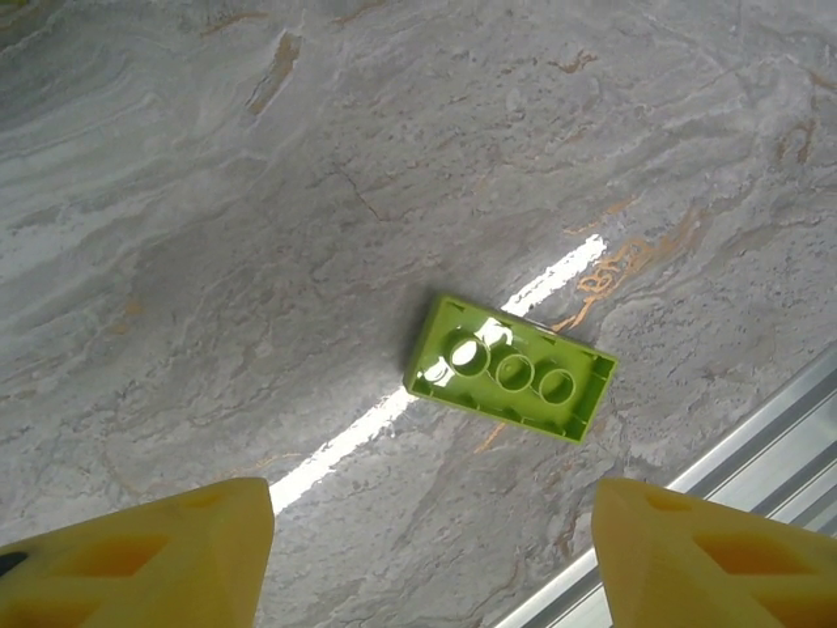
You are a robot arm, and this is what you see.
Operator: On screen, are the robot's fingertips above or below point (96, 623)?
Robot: above
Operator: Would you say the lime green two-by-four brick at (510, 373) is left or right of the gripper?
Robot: right
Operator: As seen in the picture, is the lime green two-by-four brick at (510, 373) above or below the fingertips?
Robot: above
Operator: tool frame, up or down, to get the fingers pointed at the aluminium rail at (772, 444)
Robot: down
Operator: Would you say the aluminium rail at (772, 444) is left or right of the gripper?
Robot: right
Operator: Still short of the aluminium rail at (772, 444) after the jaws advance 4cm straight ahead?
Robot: yes
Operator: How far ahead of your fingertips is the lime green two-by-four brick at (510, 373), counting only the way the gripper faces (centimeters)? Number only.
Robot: 7.3
